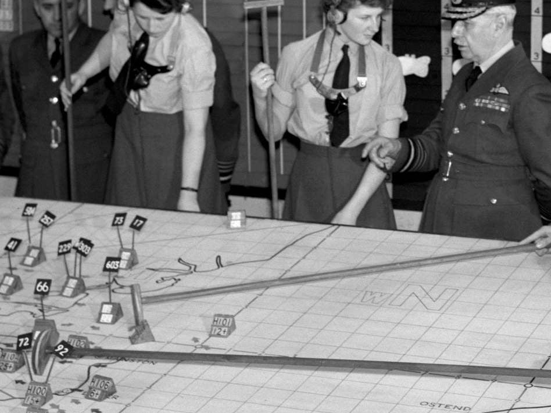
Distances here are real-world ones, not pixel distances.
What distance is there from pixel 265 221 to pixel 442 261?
685 mm

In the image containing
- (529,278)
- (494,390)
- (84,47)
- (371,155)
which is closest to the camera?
(494,390)

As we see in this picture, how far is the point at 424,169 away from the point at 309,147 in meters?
0.45

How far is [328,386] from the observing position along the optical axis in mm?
3492

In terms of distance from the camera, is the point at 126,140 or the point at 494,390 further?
the point at 126,140

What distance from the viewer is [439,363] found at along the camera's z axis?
358cm

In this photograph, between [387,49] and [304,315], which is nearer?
[304,315]

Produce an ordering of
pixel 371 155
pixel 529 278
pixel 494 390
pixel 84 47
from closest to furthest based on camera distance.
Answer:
1. pixel 494 390
2. pixel 529 278
3. pixel 371 155
4. pixel 84 47

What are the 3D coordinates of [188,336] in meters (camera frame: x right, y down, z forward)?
(-0.20, 0.31, 3.81)

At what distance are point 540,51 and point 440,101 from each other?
416 millimetres

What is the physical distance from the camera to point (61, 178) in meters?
6.05

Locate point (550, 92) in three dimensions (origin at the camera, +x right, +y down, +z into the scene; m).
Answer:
(0.83, -0.34, 4.77)

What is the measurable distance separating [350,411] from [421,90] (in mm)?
2499

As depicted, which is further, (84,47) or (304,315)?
(84,47)

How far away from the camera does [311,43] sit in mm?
5328

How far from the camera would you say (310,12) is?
19.0ft

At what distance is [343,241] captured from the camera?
15.0 feet

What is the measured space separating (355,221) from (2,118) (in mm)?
1614

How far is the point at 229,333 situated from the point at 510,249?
942 millimetres

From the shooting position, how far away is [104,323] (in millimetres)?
3891

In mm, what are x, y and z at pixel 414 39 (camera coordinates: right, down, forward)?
(491, -591, 5648)

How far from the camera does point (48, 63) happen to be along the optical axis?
600 cm

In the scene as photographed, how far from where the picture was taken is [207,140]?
5.63 meters
